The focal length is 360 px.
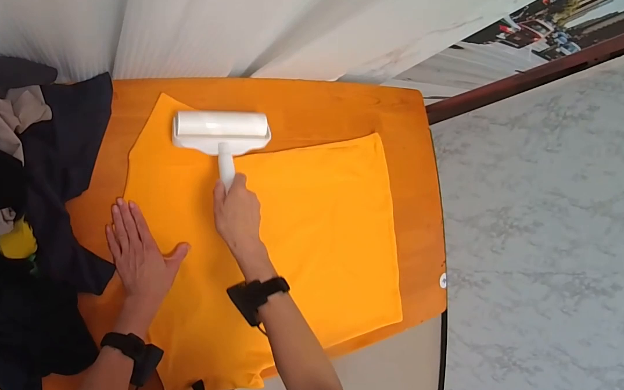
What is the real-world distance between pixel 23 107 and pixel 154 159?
242 mm

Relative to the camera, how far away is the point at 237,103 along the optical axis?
65.1 cm

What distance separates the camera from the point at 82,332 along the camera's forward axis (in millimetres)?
460

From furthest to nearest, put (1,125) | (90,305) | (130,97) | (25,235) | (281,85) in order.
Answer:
(281,85)
(130,97)
(90,305)
(25,235)
(1,125)

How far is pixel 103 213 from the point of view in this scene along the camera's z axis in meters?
0.515

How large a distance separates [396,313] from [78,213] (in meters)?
0.703

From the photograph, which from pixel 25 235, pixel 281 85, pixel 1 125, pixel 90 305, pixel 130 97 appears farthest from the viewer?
pixel 281 85

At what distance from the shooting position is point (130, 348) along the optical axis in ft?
1.329

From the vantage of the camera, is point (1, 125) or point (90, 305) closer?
point (1, 125)

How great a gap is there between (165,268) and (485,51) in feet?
3.751

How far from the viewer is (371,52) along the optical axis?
678 millimetres

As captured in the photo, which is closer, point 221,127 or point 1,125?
point 1,125

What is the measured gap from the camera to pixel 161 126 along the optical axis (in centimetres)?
57.4

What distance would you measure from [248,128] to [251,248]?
228 millimetres

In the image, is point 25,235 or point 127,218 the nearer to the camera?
point 25,235

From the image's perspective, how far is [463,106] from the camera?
1502 millimetres

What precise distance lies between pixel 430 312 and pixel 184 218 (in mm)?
658

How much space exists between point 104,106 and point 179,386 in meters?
0.518

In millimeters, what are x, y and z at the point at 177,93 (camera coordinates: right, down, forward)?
(-238, -184, 593)

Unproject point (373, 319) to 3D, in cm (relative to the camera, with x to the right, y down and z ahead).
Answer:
(15.0, 28.1, 77.9)

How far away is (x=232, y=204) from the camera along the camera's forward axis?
0.518 meters

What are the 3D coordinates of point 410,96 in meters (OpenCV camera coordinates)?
(0.262, -0.245, 0.879)

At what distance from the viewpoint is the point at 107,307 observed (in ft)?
1.669
